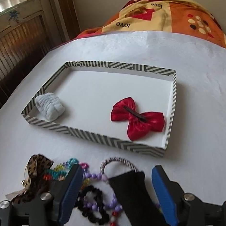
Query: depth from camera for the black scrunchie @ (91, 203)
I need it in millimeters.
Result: 193 millimeters.
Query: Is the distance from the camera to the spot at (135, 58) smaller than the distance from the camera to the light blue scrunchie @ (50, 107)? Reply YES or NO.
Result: NO.
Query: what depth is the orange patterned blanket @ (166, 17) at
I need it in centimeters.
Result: 47.6 centimeters.
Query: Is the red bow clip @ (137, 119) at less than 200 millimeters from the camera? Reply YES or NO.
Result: NO.
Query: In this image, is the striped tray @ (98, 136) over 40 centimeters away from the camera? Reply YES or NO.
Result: NO.
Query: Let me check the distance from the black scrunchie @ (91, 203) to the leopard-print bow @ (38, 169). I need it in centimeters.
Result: 10.8 centimeters.
